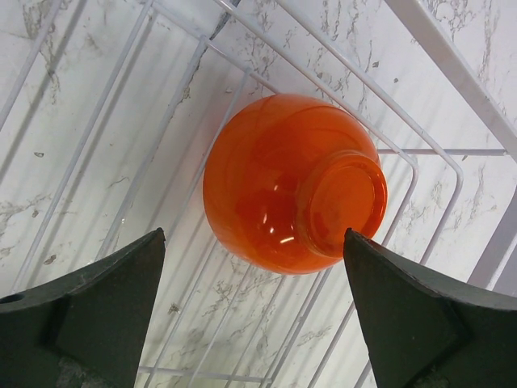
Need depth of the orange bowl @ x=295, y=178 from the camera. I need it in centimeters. The orange bowl @ x=295, y=178 sits about 14.3 centimeters away.
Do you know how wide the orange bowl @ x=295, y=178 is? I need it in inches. That'd be about 3.9 inches.
